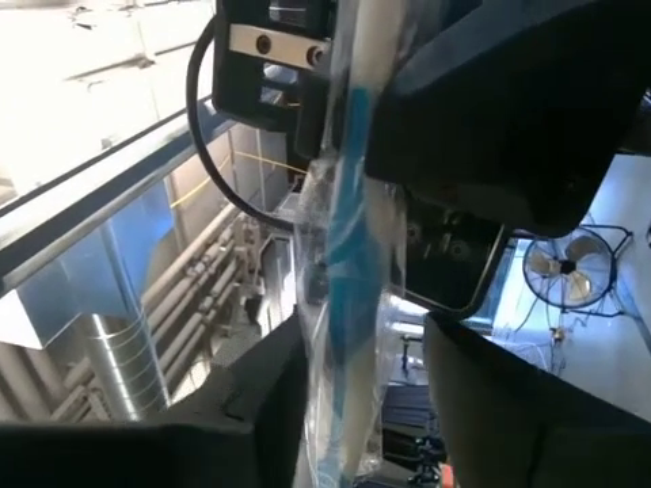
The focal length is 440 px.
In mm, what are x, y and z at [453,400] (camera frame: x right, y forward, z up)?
(25, 85, -31)

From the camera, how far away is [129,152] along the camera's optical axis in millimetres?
1631

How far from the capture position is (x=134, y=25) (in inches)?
107.25

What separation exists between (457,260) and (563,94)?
0.081 meters

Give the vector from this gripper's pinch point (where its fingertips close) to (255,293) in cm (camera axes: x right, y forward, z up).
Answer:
(-64.3, 389.3, -43.0)

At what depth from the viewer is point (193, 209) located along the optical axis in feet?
11.242

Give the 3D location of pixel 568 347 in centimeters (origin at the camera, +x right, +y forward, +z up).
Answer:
(196.7, 347.5, -83.8)

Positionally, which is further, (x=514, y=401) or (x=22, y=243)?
(x=22, y=243)

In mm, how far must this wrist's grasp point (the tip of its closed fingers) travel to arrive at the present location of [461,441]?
35

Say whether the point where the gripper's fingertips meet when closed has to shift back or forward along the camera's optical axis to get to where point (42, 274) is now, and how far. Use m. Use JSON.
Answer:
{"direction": "forward", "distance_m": 1.437}

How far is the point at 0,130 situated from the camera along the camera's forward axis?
172.8 cm

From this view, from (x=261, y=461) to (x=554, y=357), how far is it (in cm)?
426.8

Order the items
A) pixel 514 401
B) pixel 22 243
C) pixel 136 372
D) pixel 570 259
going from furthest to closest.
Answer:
pixel 570 259, pixel 136 372, pixel 22 243, pixel 514 401

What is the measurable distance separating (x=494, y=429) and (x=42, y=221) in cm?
146.3

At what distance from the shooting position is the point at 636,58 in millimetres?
91

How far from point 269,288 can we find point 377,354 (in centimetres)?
402.6

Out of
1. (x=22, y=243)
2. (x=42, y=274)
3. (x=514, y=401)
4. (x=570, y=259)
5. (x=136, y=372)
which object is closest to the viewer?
(x=514, y=401)

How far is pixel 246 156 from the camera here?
13.288ft

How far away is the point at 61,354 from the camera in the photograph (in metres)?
2.220

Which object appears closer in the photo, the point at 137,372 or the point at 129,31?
the point at 137,372

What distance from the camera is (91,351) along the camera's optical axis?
6.909 ft

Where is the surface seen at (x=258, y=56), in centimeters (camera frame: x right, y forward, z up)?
(-2.4, 15.7, 6.7)

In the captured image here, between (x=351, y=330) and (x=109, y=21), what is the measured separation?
300.8 centimetres

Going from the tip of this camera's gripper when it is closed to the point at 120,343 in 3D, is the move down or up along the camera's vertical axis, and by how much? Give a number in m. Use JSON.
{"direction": "down", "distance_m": 0.455}

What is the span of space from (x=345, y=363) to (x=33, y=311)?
175.7 cm

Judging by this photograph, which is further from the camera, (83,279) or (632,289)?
(632,289)

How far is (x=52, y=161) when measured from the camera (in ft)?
6.891
